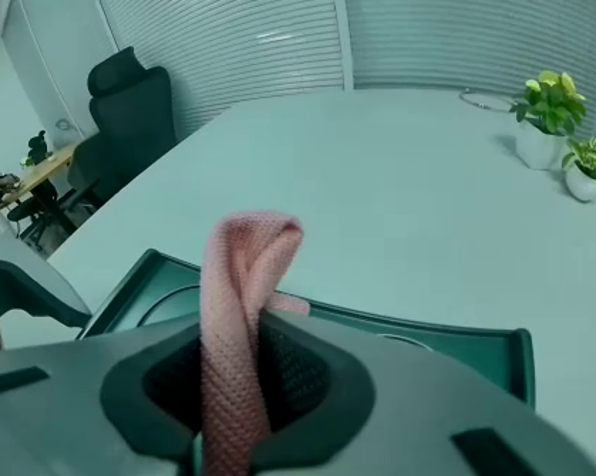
From the look of it, the cloth seen at (245, 299) is 9.4 cm from the camera.
The distance of the point at (167, 219) from the point at (330, 174) is about 24.9 cm.
The estimated depth of the point at (283, 220) from the camera is 10.0 cm.
From the viewpoint of this photo, the point at (131, 239) is 25.1 cm away.
The distance from the point at (111, 165) to the cloth seen at (245, 299) is 127.2 cm.
